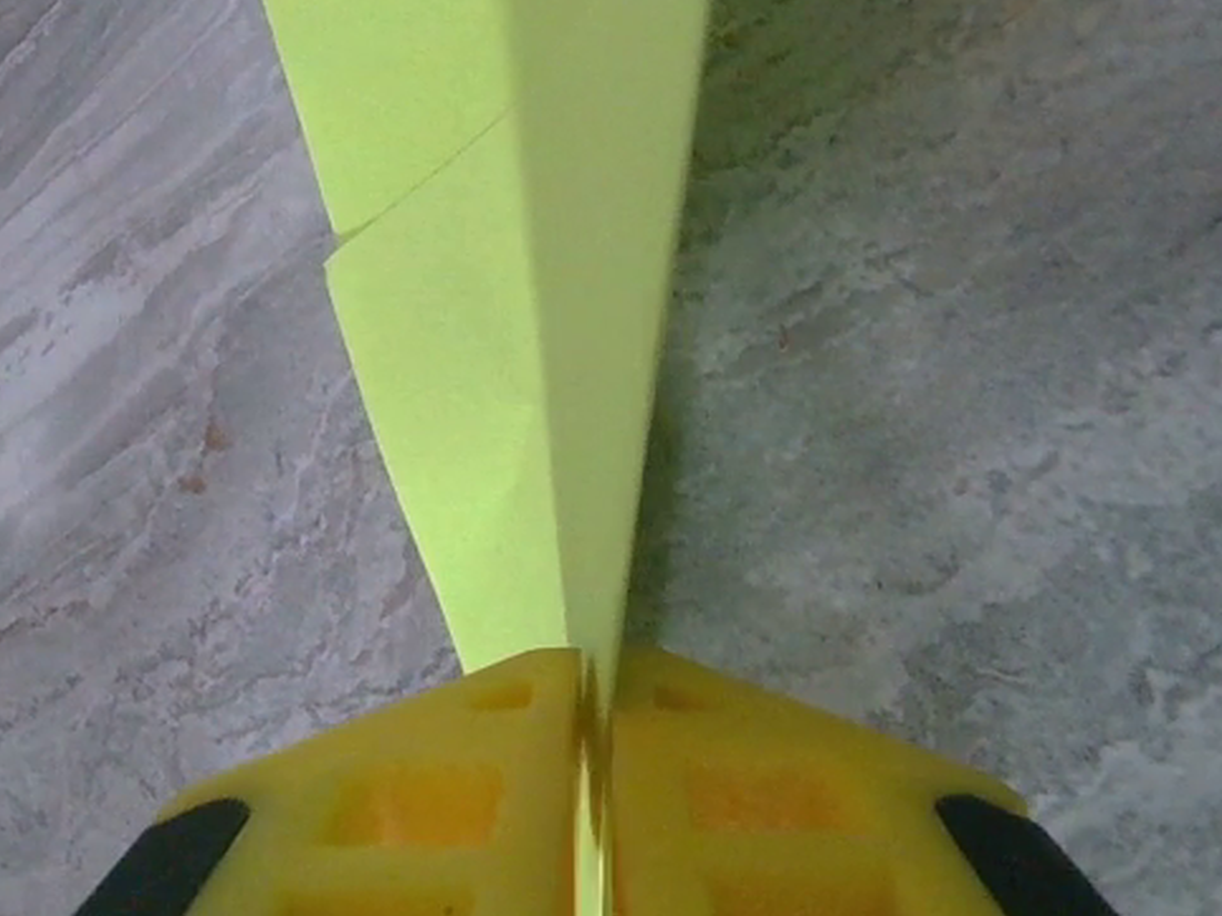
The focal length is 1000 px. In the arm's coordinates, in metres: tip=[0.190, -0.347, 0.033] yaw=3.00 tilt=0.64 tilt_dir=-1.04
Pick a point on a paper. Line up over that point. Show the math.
Paper: pixel (512, 102)
Going straight down, the gripper lands at: (648, 661)
Offset right in the picture ≈ -0.012 m
Offset up in the picture ≈ 0.060 m
Picture right, in the arm's axes = (cos(yaw), sin(yaw)) = (cos(3.00), sin(3.00)) = (-0.990, 0.141)
Picture up, in the arm's axes = (-sin(yaw), cos(yaw)) = (-0.141, -0.990)
Move = offset right · picture right + offset up · picture up = -0.012 · (-0.990, 0.141) + 0.060 · (-0.141, -0.990) = (0.003, -0.061) m
Goal = tip + move = (0.190, -0.347) + (0.003, -0.061) = (0.193, -0.408) m
Length of the move = √(0.003² + (-0.061)²) = 0.061 m
Lined up already (within 0.02 m)? 0.061 ≥ 0.02, so no
